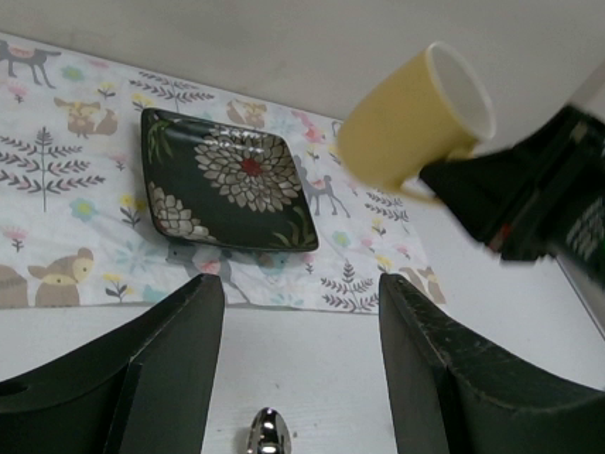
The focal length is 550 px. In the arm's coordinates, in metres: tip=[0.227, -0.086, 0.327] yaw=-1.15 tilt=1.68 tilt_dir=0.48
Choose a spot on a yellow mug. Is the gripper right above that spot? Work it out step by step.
Yellow mug: pixel (430, 112)
Going straight down, the gripper lands: below the picture
Error right in the picture: about 0.106 m
Error up in the picture: about 0.207 m
Picture right, in the arm's axes = (cos(yaw), sin(yaw)) = (cos(-1.15), sin(-1.15)) = (0.408, -0.913)
Picture up, in the arm's axes = (-sin(yaw), cos(yaw)) = (0.913, 0.408)
Move = error right * picture right + error up * picture up = 0.106 * (0.408, -0.913) + 0.207 * (0.913, 0.408) = (0.232, -0.012) m
New position = tip + move = (0.227, -0.086) + (0.232, -0.012) = (0.459, -0.098) m
Distance to move = sqrt(0.232^2 + (-0.012)^2) = 0.232 m
Lined up (within 0.02 m)? 0.232 >= 0.02, so no
